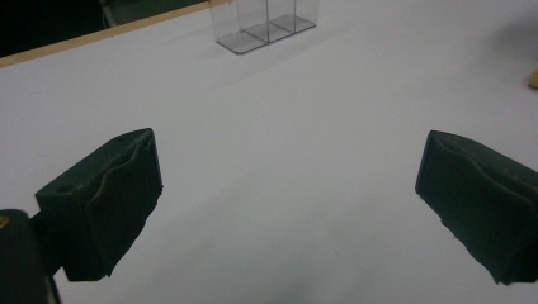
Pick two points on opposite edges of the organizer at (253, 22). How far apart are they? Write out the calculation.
Physical size ≈ 12.7 cm
Edge pixels: (213, 27), (312, 27)
Size in the image = 312 − 213 = 99 px
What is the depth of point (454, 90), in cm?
24.8
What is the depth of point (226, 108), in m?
0.244
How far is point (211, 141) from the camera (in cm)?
21.4
